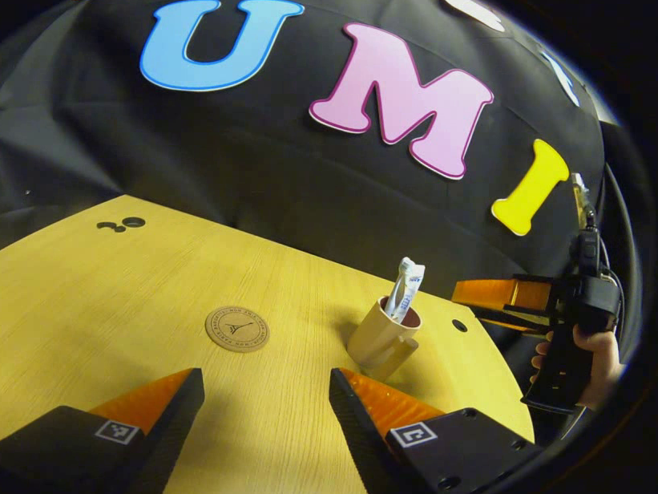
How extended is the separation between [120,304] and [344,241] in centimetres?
47.3

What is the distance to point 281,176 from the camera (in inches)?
19.93

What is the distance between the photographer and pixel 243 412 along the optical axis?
194 millimetres

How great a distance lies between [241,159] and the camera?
480 mm

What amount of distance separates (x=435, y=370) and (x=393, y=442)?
388mm

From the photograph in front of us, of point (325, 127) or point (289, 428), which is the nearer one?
point (289, 428)

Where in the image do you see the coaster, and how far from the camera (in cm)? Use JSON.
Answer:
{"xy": [238, 330], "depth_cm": 29.9}

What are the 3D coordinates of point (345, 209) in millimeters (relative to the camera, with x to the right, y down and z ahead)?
(37, -91, 552)

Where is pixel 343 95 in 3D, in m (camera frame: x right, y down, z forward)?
(0.045, -0.318, 0.405)

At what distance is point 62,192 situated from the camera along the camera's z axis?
1.205ft

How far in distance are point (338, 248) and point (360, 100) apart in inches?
14.64

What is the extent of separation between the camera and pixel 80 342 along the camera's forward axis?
0.510ft

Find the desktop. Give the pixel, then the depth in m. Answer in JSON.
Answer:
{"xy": [78, 303], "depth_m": 0.193}

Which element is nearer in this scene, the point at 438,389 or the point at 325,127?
the point at 438,389

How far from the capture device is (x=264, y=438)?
0.175m

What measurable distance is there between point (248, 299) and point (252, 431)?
0.754 feet

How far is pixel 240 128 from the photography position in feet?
1.432

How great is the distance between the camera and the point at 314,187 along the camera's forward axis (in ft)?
1.717

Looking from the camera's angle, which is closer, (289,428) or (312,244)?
(289,428)
